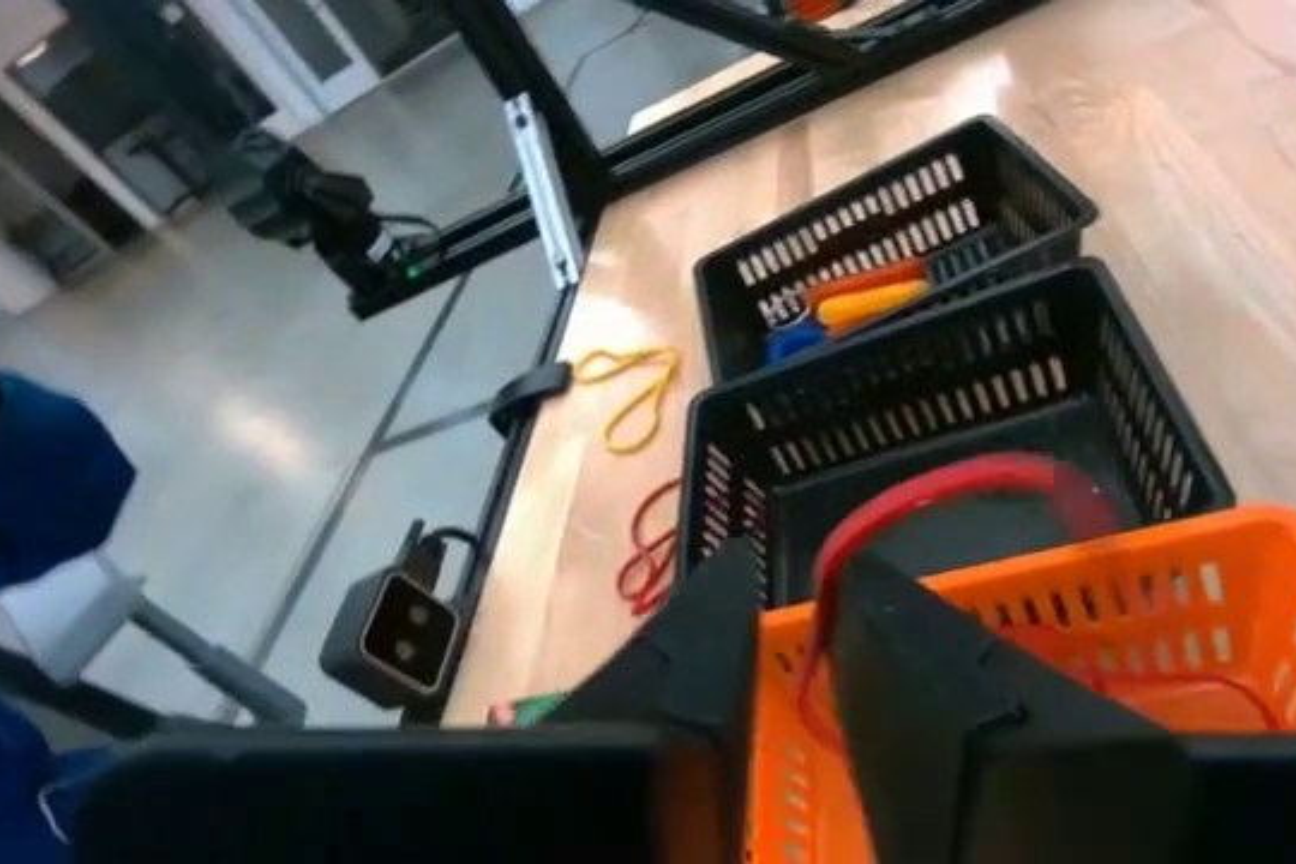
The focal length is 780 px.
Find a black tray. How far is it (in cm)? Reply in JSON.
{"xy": [966, 202], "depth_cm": 37.6}
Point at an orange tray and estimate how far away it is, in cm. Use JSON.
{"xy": [1213, 596], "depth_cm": 18.7}
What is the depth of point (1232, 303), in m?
0.289
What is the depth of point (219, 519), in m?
2.690
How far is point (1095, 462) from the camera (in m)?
0.269
